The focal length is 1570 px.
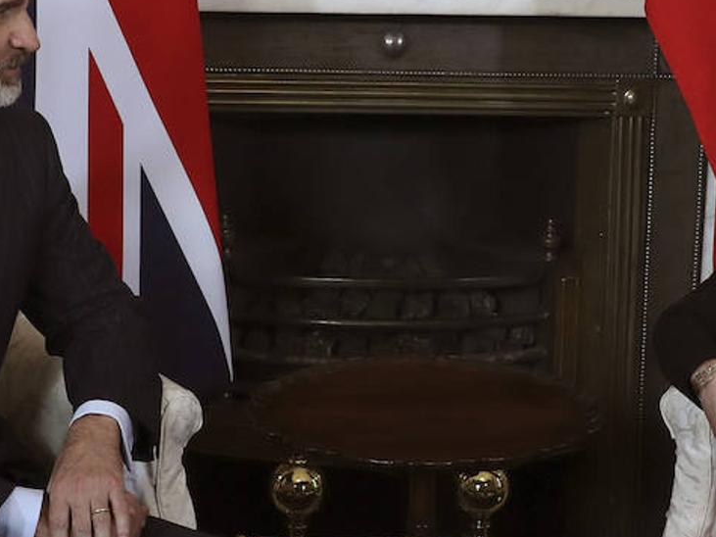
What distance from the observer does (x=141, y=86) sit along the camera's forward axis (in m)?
2.61

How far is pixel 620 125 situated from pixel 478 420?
919 mm

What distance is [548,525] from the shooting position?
3.33 meters

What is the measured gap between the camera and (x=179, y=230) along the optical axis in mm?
2677

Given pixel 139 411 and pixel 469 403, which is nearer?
pixel 139 411

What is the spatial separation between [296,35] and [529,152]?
0.61m

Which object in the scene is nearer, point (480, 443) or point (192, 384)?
point (480, 443)

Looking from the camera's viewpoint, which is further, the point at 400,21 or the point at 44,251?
the point at 400,21

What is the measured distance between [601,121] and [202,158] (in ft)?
2.73

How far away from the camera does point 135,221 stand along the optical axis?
267cm

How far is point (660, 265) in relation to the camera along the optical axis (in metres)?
3.04

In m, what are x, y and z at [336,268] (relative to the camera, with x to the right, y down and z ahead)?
(-0.04, 0.00, 3.24)

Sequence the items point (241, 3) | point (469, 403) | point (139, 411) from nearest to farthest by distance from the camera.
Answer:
point (139, 411)
point (469, 403)
point (241, 3)

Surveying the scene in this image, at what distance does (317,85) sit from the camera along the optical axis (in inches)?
117

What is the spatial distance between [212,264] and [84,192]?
24cm

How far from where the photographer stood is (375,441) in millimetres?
2207

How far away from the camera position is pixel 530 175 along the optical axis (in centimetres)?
329

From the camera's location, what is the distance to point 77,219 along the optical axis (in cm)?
210

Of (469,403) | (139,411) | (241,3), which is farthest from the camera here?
(241,3)

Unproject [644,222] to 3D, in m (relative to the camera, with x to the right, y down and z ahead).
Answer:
(0.55, -0.09, 3.03)

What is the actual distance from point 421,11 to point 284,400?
2.88ft

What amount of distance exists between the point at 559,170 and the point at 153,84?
951 mm

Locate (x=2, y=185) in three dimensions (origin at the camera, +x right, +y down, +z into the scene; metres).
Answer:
(-0.44, -0.10, 1.96)
